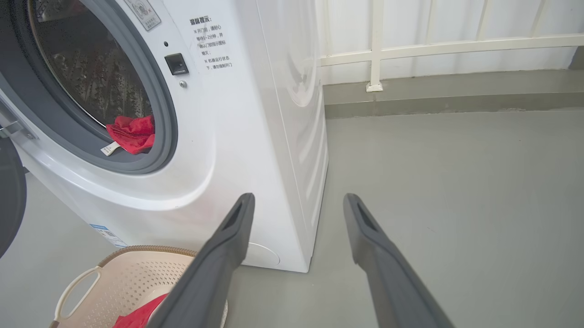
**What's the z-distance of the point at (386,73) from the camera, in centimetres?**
99.9 centimetres

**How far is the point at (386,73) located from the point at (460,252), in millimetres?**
809 millimetres

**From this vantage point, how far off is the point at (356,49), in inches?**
35.7 inches

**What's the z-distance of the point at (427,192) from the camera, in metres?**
0.584 metres

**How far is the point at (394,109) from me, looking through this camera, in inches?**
34.8 inches

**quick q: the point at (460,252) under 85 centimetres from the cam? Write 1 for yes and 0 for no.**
1

